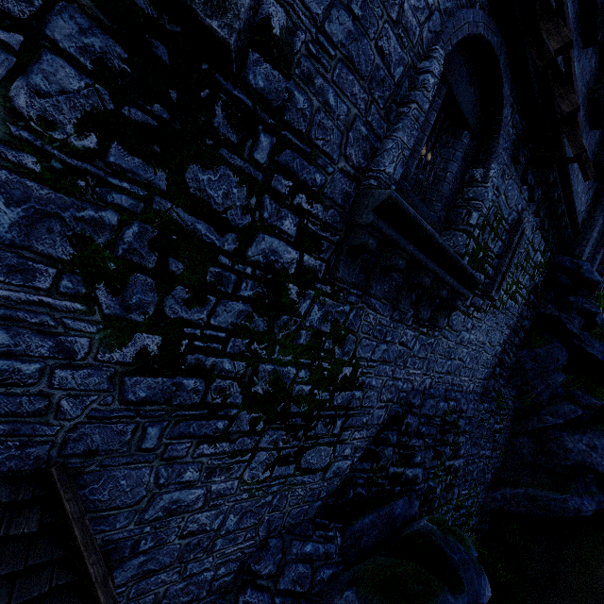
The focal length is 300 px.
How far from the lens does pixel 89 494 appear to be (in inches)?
128

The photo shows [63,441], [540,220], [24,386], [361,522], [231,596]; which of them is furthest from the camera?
[540,220]

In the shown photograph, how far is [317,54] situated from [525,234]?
844 centimetres

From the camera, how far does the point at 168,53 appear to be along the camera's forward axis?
102 inches

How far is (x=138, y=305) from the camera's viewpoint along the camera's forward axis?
118 inches

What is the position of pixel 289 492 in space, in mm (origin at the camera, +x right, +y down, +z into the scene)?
(-232, 3461, 5496)

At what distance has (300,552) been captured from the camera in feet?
18.4

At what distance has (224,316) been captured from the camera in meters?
3.64

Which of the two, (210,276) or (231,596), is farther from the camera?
(231,596)

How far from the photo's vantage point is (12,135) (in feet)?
7.11

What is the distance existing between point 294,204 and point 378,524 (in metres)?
7.09

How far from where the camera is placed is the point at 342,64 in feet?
12.0

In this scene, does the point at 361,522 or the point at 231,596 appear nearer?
the point at 231,596

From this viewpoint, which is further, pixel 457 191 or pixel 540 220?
pixel 540 220

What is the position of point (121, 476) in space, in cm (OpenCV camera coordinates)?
(-204, 197, 341)

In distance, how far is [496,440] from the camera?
12234mm

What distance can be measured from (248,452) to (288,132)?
14.5 feet

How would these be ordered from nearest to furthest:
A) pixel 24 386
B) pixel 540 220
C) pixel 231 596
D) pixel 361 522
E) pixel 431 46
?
pixel 24 386 → pixel 431 46 → pixel 231 596 → pixel 361 522 → pixel 540 220

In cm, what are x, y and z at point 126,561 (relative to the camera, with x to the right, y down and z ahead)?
(-219, 324, 378)

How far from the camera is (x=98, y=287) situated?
2758mm

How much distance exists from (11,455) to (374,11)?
6.15 metres

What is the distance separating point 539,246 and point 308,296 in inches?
409

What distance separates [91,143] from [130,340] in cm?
178
